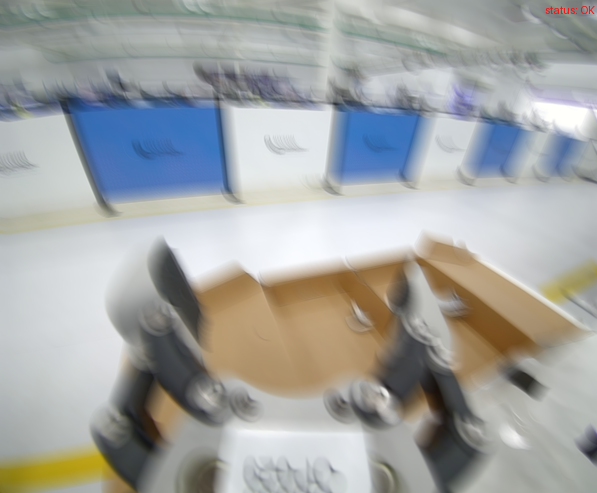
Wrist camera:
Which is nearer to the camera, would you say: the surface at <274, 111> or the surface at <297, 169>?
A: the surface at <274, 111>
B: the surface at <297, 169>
A
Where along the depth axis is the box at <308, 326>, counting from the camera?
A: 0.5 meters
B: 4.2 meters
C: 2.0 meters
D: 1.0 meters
A
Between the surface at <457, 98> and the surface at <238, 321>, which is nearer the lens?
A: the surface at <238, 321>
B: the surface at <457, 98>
A
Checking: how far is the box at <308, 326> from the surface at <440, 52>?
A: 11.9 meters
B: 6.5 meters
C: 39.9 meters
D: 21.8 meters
B
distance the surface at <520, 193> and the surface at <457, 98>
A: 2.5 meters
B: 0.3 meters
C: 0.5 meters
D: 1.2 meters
A
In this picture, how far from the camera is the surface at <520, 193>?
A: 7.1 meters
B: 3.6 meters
B
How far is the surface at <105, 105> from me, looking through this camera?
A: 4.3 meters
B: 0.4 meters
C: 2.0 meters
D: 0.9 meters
C
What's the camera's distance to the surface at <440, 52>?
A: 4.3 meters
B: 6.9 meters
A
